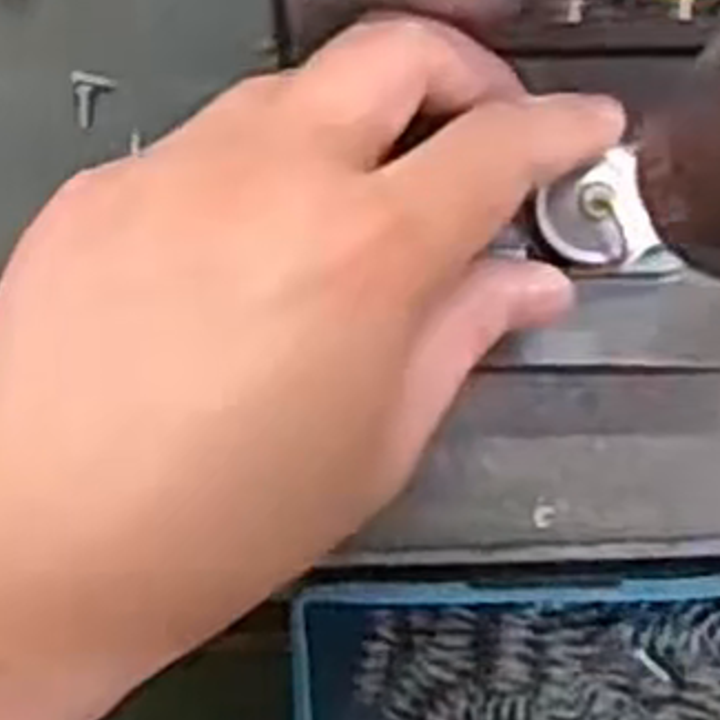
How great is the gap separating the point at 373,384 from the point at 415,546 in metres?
0.108

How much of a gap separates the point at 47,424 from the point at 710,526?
17.5cm

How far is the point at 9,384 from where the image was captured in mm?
266

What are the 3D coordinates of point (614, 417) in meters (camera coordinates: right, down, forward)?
(0.056, 0.013, 0.361)

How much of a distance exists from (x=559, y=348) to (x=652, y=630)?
7.7 cm

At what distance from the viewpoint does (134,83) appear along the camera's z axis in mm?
364

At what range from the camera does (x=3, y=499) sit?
26.0 centimetres

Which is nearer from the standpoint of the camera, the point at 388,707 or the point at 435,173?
the point at 435,173

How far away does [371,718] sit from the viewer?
1.240 feet

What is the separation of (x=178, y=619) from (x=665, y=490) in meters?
0.147

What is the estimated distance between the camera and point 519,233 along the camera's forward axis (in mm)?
327

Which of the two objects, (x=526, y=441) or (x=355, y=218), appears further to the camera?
(x=526, y=441)

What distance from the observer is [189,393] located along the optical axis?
25.8 centimetres

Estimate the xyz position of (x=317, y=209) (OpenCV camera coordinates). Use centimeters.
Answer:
(-0.7, -2.5, 26.7)

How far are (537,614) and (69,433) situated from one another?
15.5 centimetres

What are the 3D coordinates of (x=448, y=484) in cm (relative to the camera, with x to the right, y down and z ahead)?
(2.0, 2.8, 36.4)

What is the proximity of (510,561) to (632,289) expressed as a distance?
0.072 metres

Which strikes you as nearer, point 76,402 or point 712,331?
point 76,402

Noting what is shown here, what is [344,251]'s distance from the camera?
0.866 feet

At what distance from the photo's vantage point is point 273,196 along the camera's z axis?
271 millimetres

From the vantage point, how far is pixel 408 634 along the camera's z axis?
37.7 cm
